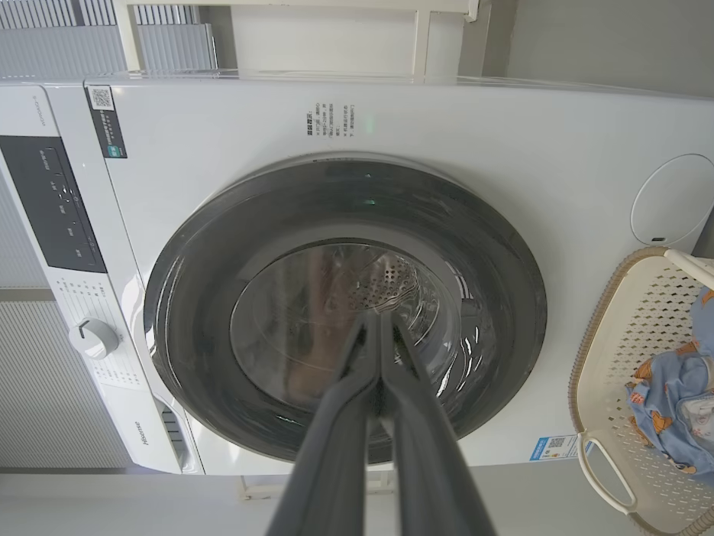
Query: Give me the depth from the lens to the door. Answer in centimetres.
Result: 40.9cm, roughly.
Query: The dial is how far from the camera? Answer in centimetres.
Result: The camera is 45.4cm from the dial.
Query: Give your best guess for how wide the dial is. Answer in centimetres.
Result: Best guess: 5.3cm.
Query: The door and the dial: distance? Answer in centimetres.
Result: My estimate is 14.9cm.
